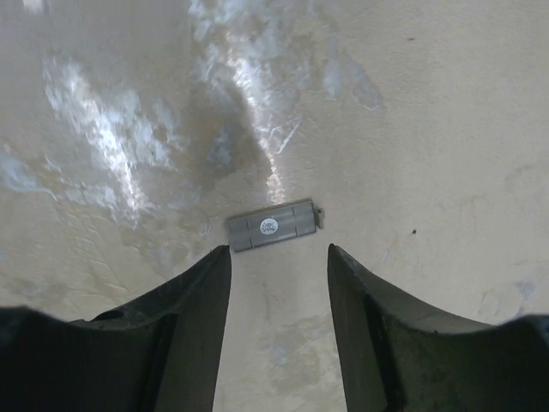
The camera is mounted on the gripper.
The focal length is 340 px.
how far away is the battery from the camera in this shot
It's 21 cm away.
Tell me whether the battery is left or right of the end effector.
left
